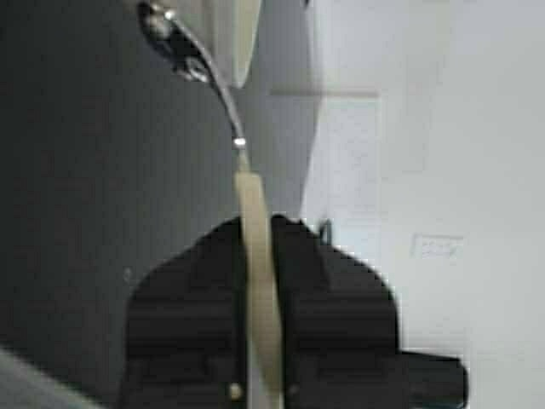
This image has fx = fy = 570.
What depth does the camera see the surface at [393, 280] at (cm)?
138.7 cm.

